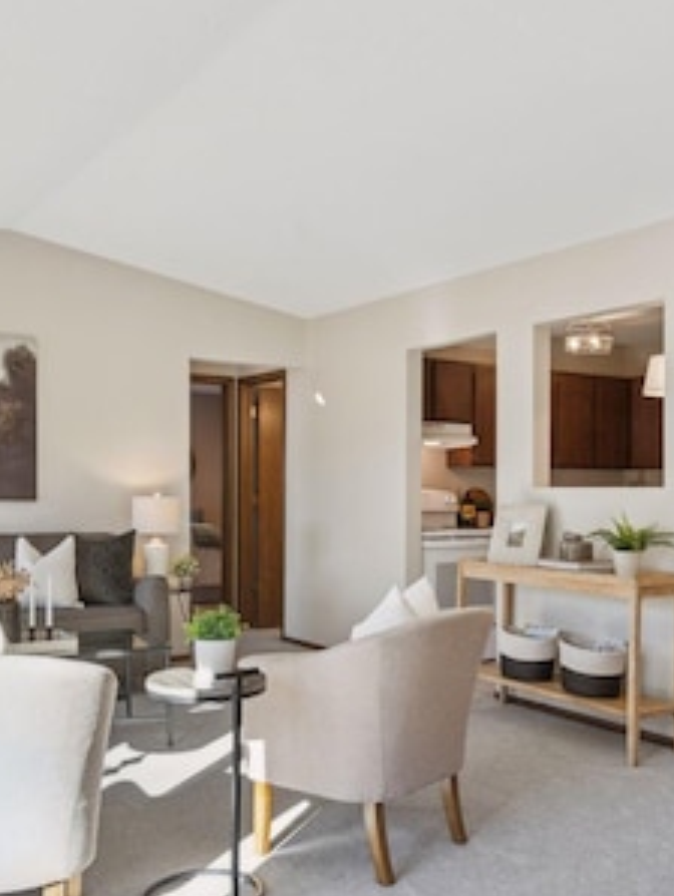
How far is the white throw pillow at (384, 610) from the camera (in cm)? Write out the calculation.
Edge pixels: (349, 637), (411, 604)
True size ≈ 23.7 cm
Apparent size = √((411 − 349)² + (637 − 604)²) = 70 px
Focal length ≈ 1000 px
Distance = focal length × true size ÷ apparent size = 1000 × 23.7 ÷ 70 = 338.6 cm
